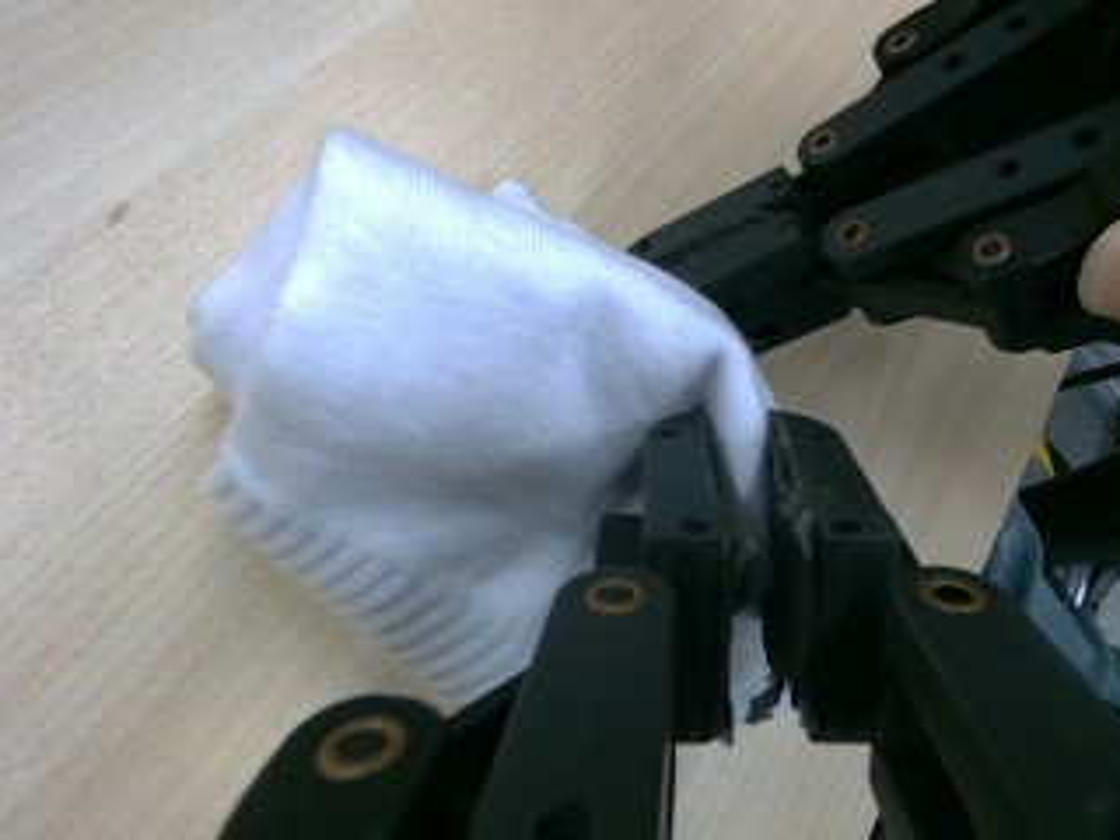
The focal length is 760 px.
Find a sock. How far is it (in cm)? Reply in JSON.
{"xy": [460, 397], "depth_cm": 8.2}
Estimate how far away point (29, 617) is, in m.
0.107
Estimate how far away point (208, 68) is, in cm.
13.0
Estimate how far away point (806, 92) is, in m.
0.206
